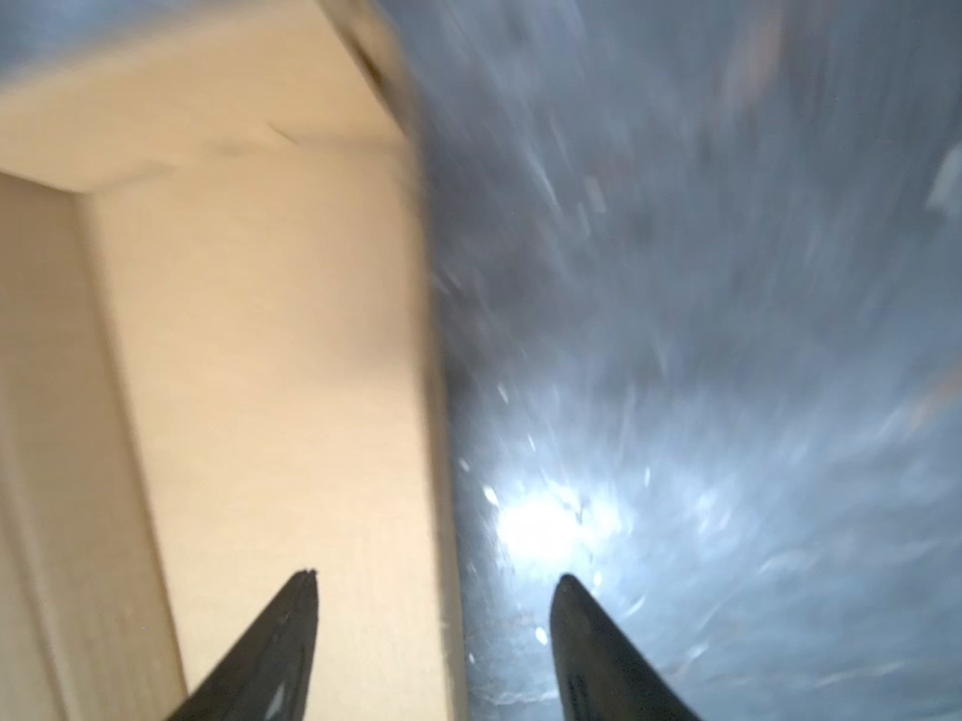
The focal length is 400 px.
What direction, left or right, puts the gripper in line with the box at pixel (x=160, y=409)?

left

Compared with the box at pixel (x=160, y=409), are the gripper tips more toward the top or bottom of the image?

bottom

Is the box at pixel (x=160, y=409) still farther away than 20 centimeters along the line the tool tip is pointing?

no

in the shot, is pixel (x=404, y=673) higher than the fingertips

no

